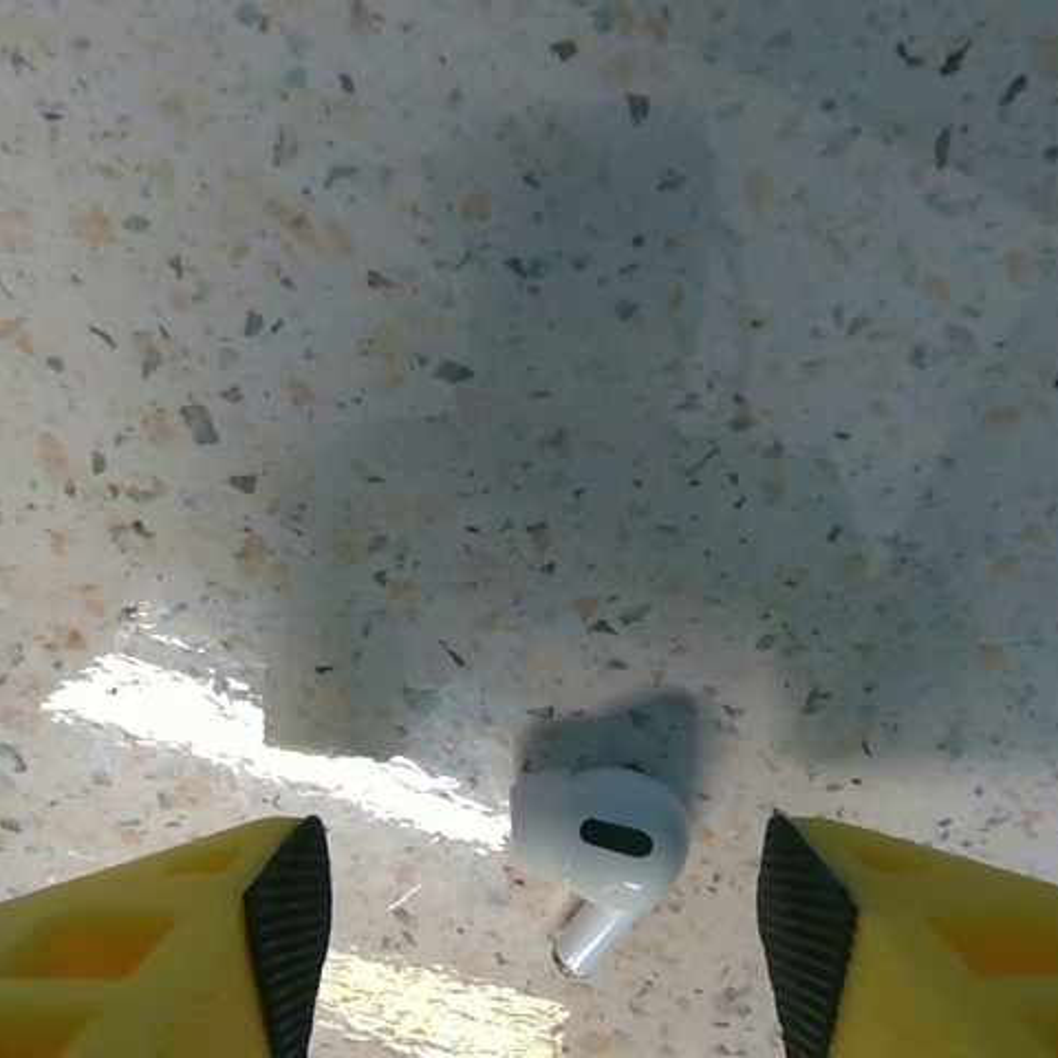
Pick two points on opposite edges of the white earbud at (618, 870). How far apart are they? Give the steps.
Physical size ≈ 1.7 cm
Opposite edges: (536, 876), (682, 867)
Size in the image = √((682 − 536)² + (876 − 867)²) = 146 px
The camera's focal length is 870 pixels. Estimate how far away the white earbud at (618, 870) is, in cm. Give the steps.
Depth = focal length × physical size / size in the image = 870 × 1.7 / 146 = 10.1 cm
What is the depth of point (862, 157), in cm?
8.2
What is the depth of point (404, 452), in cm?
9.3
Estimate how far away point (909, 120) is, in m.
0.081
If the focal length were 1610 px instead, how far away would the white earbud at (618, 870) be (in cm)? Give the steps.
Depth = focal length × physical size / size in the image = 1610 × 1.7 / 146 = 18.7 cm
